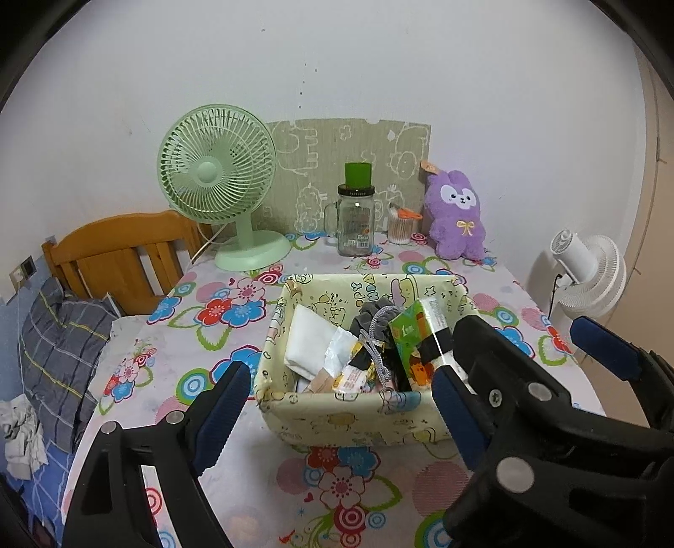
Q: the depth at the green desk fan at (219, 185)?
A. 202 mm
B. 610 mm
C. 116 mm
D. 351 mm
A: D
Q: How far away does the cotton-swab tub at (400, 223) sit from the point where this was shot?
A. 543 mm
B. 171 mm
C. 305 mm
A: A
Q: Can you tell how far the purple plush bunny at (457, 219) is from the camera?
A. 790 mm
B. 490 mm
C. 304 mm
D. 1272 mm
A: B
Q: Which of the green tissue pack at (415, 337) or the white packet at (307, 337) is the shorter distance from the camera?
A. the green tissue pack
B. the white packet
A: A
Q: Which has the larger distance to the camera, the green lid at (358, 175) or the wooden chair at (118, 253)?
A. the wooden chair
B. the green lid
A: A
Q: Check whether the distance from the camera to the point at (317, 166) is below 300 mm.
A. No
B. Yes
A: A
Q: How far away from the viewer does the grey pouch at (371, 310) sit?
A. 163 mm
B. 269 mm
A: B
